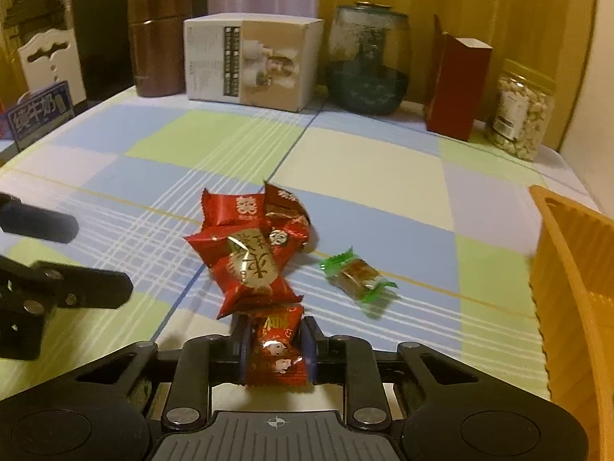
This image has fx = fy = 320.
[request] What is the depth value of the small green-wrapped sweet in inches? A rough figure will do.
[reply] 7 in
[request] Estimate depth: the small red snack packet seen at x=275, y=363. [inches] A rough figure will do.
[reply] 5 in
[request] Looking at the picture, what's the actual width of the small green-wrapped sweet in inches? A rough figure will do.
[reply] 1 in
[request] How long would a straight line from the small green-wrapped sweet seen at x=346, y=270 to the small red snack packet seen at x=275, y=363 be in inches? A rough figure will do.
[reply] 3 in
